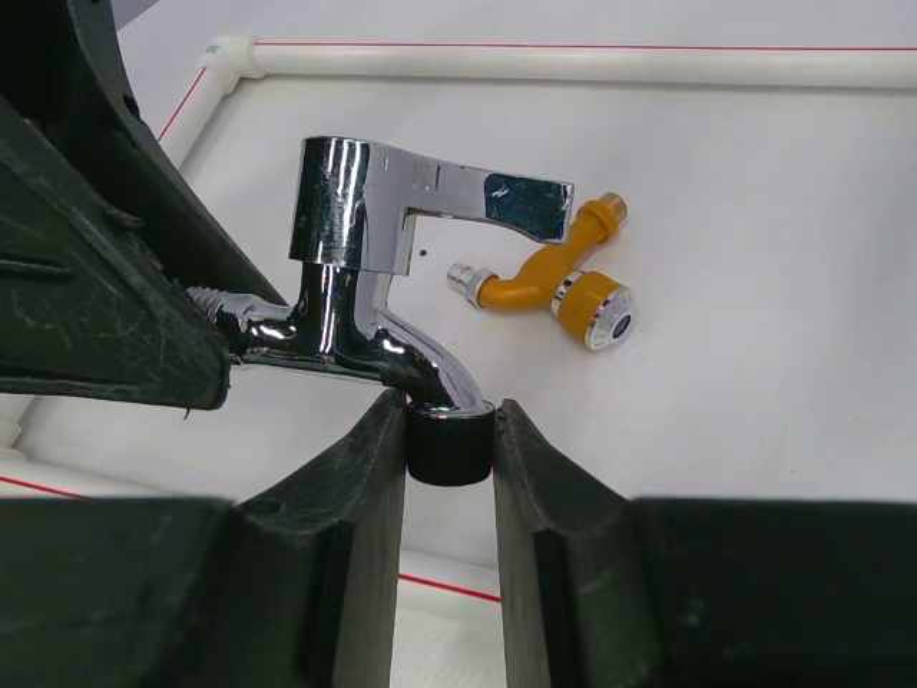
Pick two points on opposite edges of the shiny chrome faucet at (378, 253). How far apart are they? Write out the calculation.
Physical span ≈ 5.3 cm
Edge pixels: (346, 376), (406, 152)
Span in pixels = √((406 − 346)² + (376 − 152)²) = 232 px
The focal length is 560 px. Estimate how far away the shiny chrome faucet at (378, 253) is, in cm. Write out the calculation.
Distance = focal length × physical span / span in pixels = 560 × 5.3 / 232 = 12.8 cm
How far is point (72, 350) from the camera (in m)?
0.109
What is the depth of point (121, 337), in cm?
10.9
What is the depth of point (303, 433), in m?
0.319
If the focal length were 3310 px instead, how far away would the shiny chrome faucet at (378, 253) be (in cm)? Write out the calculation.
Distance = focal length × physical span / span in pixels = 3310 × 5.3 / 232 = 75.6 cm
